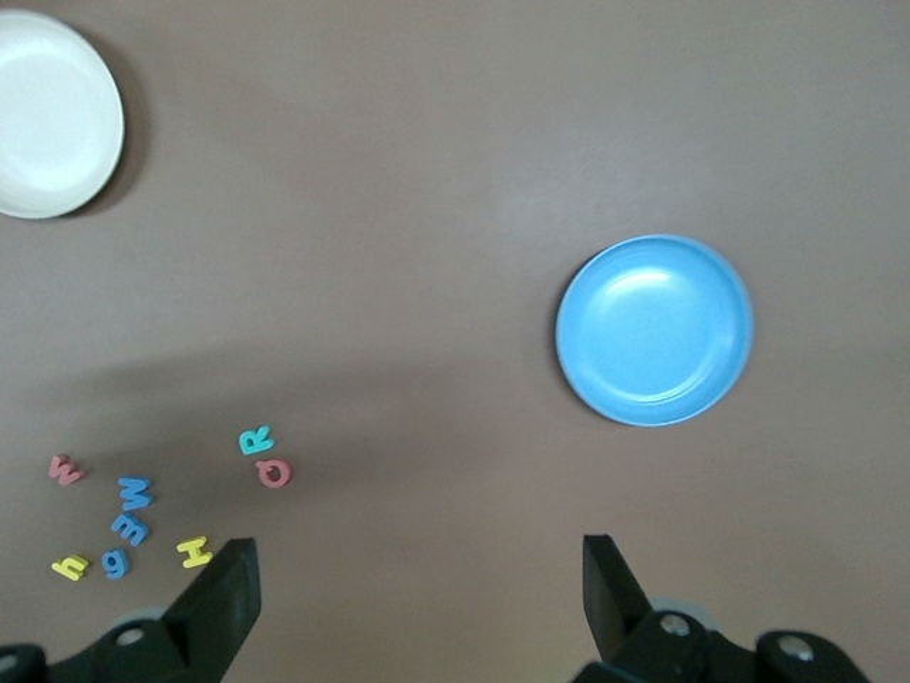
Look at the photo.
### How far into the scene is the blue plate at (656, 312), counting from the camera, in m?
around 0.573 m

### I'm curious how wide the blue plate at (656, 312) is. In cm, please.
around 20.1 cm

